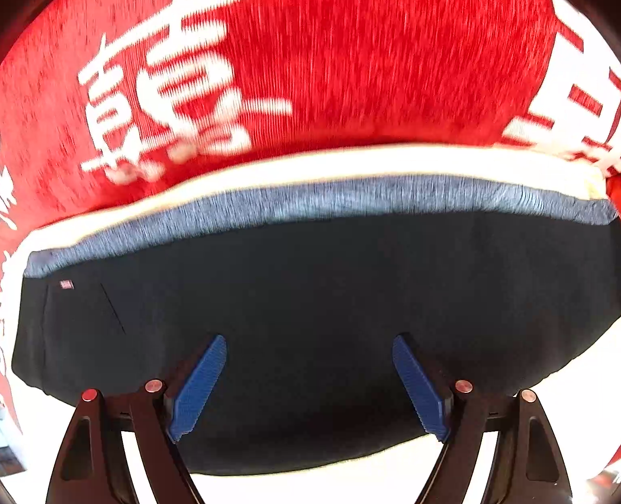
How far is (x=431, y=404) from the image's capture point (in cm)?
6.7

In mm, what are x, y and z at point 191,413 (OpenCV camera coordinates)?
(-43, 58, 68)

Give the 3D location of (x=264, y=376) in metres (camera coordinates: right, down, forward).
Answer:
(-0.033, 0.090, 0.162)

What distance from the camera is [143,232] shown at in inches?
7.62

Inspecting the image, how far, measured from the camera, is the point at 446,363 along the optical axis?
147 mm

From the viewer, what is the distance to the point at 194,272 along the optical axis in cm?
18.3

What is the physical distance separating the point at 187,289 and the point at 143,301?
0.051 meters

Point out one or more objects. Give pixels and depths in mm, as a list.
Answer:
- folded pants (307,315): 172 mm

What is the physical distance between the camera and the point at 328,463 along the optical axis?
135 mm

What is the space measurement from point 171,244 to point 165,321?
0.066 m

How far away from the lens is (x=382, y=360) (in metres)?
0.160

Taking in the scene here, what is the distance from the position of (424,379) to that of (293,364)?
10.9 cm

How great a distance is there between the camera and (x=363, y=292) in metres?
0.173

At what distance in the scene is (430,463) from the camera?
12.7 centimetres

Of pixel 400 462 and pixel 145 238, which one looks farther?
pixel 145 238

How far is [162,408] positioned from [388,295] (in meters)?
0.154
